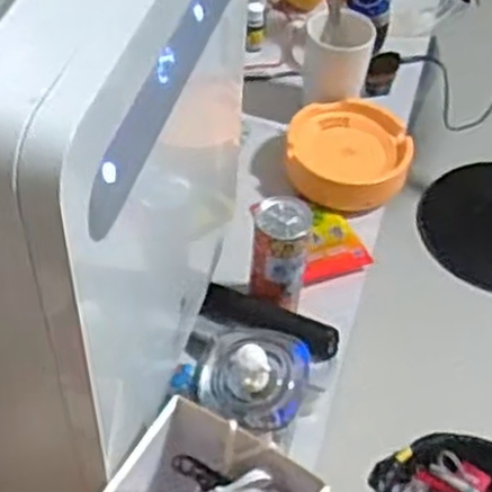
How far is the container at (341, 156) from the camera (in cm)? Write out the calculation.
Opposite edges: (283, 155), (413, 155)
Real size ~ 14.3 cm
Size in pixels = 413 - 283 = 130 px
Focal length ~ 850 px
Distance from the camera = focal length * real size / size in pixels = 850 * 14.3 / 130 = 93.5 cm
